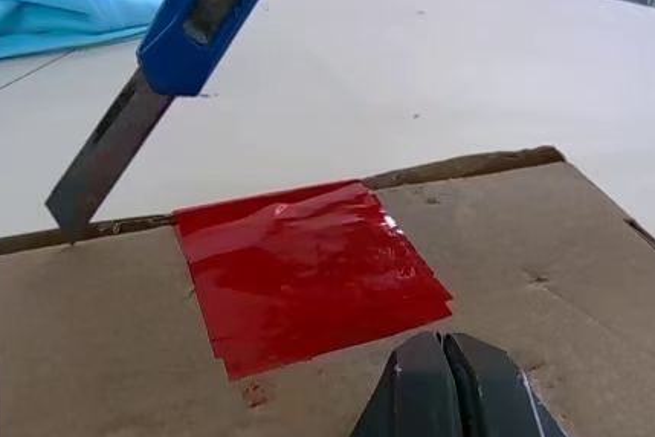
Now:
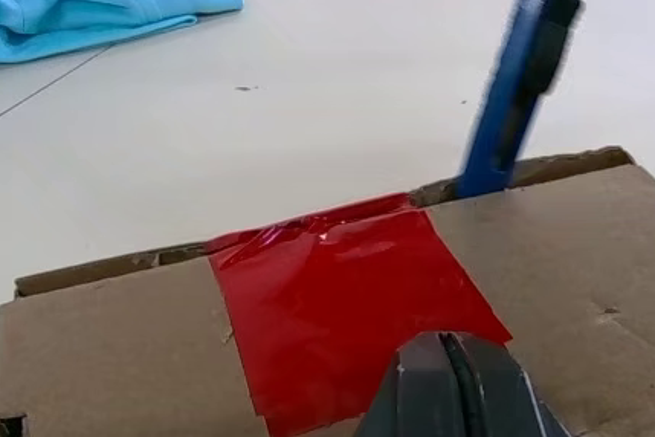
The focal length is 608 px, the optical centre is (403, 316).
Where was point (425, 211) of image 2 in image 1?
[375, 194]
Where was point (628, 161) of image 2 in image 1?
[560, 159]
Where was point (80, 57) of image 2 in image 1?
[39, 60]
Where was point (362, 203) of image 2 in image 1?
[323, 191]
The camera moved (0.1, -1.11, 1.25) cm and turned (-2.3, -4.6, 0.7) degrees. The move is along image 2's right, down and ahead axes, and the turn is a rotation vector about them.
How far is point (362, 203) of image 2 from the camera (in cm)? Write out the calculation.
Same point in image 1: (323, 191)
Lens distortion: small
Corrected for the turn = (323, 191) rotated by (2.3, 4.6, -0.7) degrees = (370, 167)
Disparity in y = 167 - 203 = -36 px
Pixels from centre = 167 - 316 = -149 px
Depth = (focal length × move down - pixels from centre × move ahead) / disparity = (608 × (-1.11) - (-149) × 1.25) / (-36) = (-674.88 - (-186.25)) / (-36) = -488.63 / (-36) = 13.6 cm
